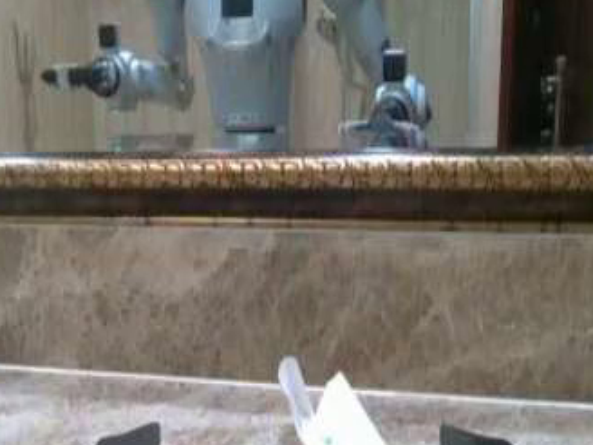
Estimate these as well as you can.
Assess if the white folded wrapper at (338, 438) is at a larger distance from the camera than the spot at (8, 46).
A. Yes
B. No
B
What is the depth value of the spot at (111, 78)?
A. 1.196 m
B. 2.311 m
A
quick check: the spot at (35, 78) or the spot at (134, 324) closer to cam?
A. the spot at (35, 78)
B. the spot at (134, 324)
B
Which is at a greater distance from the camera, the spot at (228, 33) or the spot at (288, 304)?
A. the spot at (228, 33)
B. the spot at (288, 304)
A
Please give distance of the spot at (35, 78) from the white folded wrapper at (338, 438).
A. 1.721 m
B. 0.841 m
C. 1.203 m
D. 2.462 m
D
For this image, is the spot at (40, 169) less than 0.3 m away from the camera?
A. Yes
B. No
B
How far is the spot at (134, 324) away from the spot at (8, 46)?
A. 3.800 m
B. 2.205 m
B
